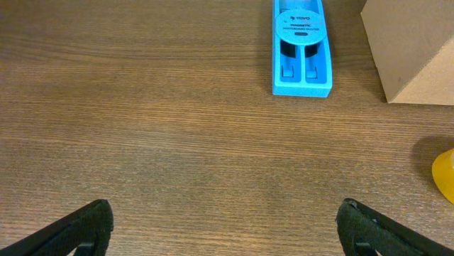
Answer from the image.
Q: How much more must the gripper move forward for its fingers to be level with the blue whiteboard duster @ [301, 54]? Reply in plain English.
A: The fingertips would draw even with the blue whiteboard duster @ [301, 54] after a forward move of 16.0 cm.
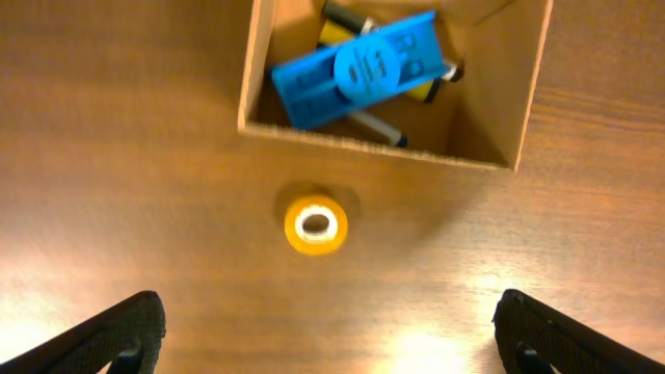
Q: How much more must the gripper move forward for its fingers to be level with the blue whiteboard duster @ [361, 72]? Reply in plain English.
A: The fingertips would draw even with the blue whiteboard duster @ [361, 72] after a forward move of 21.1 cm.
